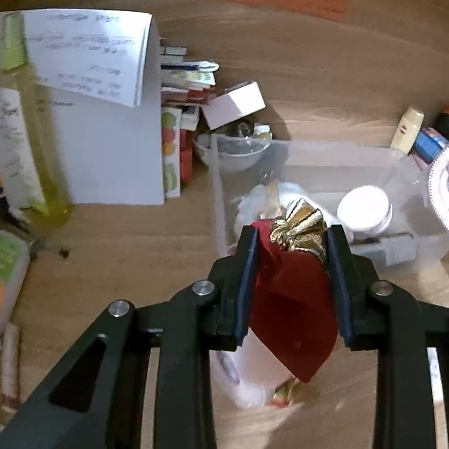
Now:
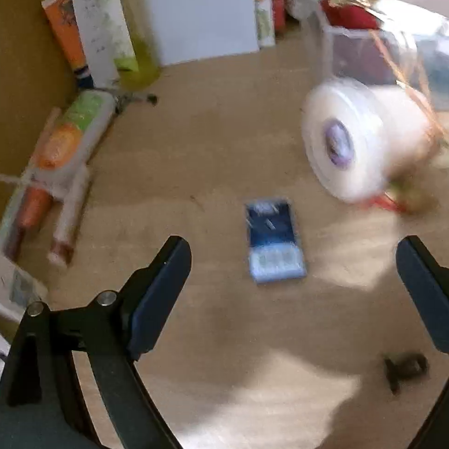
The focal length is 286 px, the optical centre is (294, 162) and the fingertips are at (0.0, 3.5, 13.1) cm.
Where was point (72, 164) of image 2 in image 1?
[0, 318]
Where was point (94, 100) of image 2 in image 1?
[11, 249]
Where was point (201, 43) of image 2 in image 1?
[109, 189]
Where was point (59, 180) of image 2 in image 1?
out of view
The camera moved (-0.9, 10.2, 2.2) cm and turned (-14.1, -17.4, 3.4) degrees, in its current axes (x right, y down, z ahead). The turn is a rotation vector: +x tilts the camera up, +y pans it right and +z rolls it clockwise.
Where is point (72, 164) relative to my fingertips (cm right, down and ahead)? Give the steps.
Match in image 1: (0, 318)
Lens distortion: too large to triangulate
Depth ≈ 17.9 cm
Right of the camera ≈ -17.8 cm
Down from the camera ≈ 0.2 cm
Offset = (right, down, depth) - fingertips = (-17.8, 0.2, 17.9) - (0.0, 3.5, 13.1) = (-17.8, -3.3, 4.8) cm
Would the fingertips close on that exact spot? no
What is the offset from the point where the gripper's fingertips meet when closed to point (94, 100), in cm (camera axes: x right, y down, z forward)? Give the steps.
Match in image 1: (11, 249)
Lens distortion: too large to triangulate
Depth ≈ 21.6 cm
Right of the camera ≈ -18.7 cm
Down from the camera ≈ -5.8 cm
Offset = (right, down, depth) - fingertips = (-18.7, -5.8, 21.6) - (0.0, 3.5, 13.1) = (-18.7, -9.3, 8.5) cm
Would the fingertips close on that exact spot? no
